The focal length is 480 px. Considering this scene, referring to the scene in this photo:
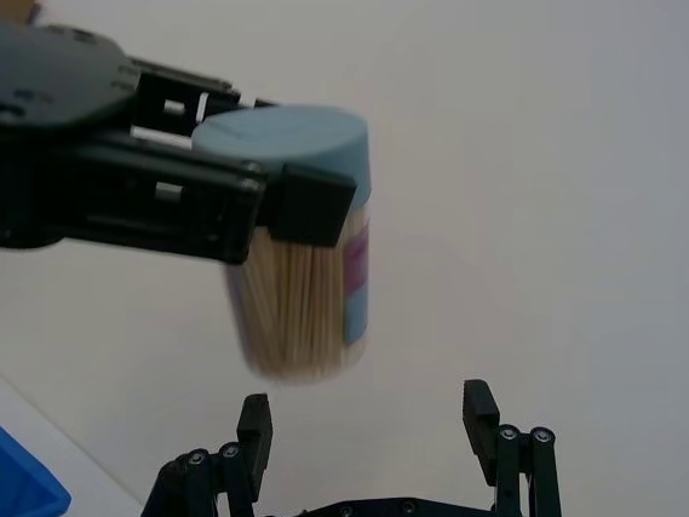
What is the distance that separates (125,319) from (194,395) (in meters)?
0.134

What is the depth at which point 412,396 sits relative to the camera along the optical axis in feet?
1.386

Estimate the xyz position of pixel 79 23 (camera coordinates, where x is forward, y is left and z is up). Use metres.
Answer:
(0.676, 0.379, 0.336)

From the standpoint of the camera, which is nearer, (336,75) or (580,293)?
(580,293)

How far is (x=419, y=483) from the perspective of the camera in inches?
16.23

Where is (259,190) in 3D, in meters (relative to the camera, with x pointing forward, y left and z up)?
(0.109, 0.019, 0.016)

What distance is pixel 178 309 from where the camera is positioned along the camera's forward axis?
0.539 meters

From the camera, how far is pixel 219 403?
503mm

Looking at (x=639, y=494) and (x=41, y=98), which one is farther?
(x=639, y=494)

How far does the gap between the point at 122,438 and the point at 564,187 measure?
53.4 cm

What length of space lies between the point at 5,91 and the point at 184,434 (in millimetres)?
484

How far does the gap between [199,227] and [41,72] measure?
56 millimetres

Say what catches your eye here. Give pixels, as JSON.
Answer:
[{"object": "cotton swab tub", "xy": [299, 273]}]

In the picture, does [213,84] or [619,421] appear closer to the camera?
[213,84]

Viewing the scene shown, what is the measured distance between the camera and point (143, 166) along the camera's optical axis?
10.1 cm

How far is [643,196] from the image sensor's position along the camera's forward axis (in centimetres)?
36.0

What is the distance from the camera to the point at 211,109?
0.539 feet

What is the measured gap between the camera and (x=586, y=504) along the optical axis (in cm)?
35.9
